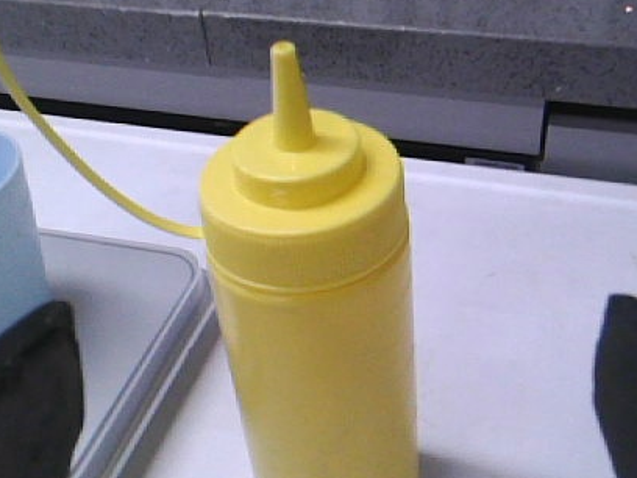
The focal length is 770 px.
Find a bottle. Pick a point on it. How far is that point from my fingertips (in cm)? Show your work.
Where the fingertips would meet: at (356, 357), depth ~ 11.7 cm
Bottle: at (302, 196), depth ~ 20.7 cm
Ahead = object depth - fingertip depth = 20.7 - 11.7 = 9.0 cm
Right of the fingertips ~ -1.2 cm
Down from the fingertips ~ -1.8 cm
Total distance = sqrt(ahead**2 + right**2 + down**2) = sqrt(9.0**2 + (-1.2)**2 + (-1.8)**2) = 9.3 cm
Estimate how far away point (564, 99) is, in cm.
45.2
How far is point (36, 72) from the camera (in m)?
0.586
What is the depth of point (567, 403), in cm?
34.6
